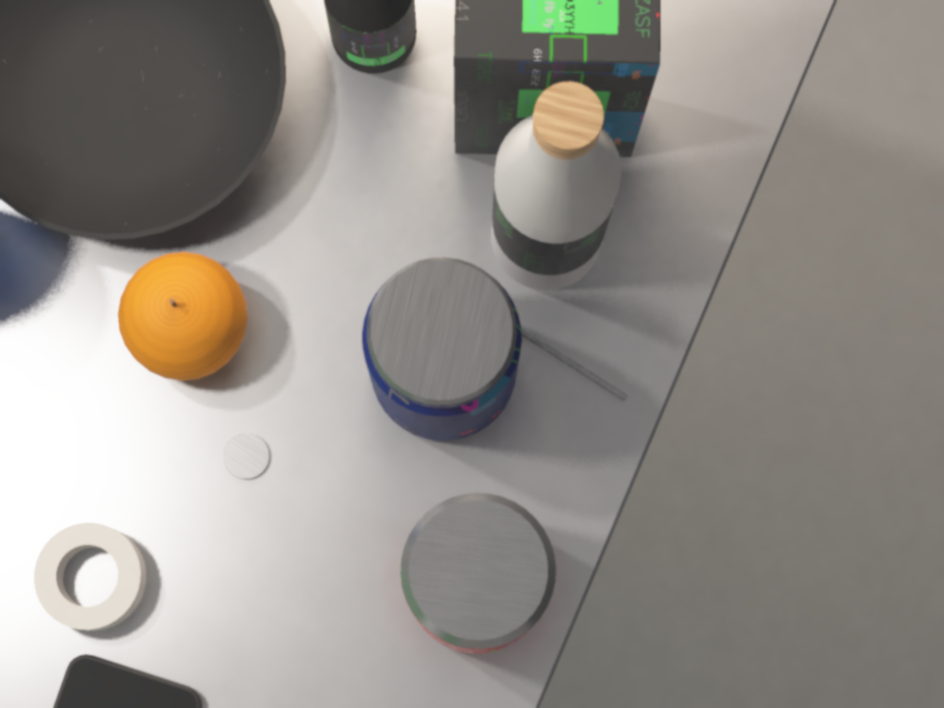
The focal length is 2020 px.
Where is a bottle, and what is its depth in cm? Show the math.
Pixel: (555, 190)
Edges: (495, 180), (617, 191)
Size in pixels = √((617 − 495)² + (191 − 180)²) = 122 px
Actual size ≈ 5.8 cm
Distance from the camera = focal length × actual size / size in pixels = 2020 × 5.8 / 122 = 96.0 cm
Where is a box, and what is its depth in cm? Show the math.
Pixel: (547, 54)
Edges: (453, 78), (655, 78)
Size in pixels = 655 − 453 = 202 px
Actual size ≈ 9.6 cm
Distance from the camera = focal length × actual size / size in pixels = 2020 × 9.6 / 202 = 96.0 cm
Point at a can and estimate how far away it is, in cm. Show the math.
Pixel: (478, 572)
Edges: (421, 627), (532, 516)
Size in pixels = √((532 − 421)² + (627 − 516)²) = 157 px
Actual size ≈ 7.4 cm
Distance from the camera = focal length × actual size / size in pixels = 2020 × 7.4 / 157 = 95.2 cm
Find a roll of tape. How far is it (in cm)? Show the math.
Pixel: (57, 562)
Edges: (33, 576), (146, 576)
Size in pixels = 146 − 33 = 113 px
Actual size ≈ 5.8 cm
Distance from the camera = focal length × actual size / size in pixels = 2020 × 5.8 / 113 = 103.7 cm
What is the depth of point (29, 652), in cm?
105.4
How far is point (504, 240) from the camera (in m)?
1.02
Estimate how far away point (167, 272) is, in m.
1.03
